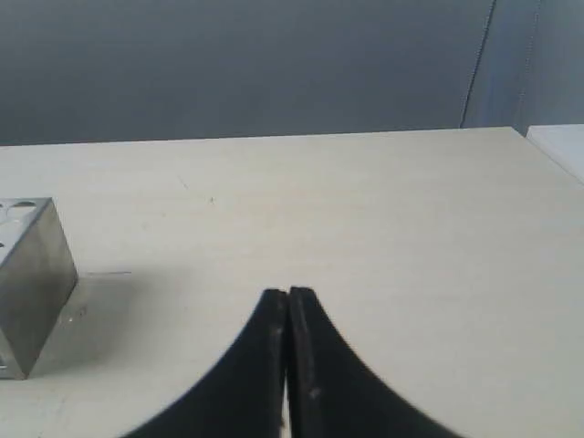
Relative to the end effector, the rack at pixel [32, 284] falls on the left.
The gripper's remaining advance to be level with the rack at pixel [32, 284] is 19 centimetres.
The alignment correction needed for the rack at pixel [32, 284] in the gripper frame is 19 centimetres left and 10 centimetres down.
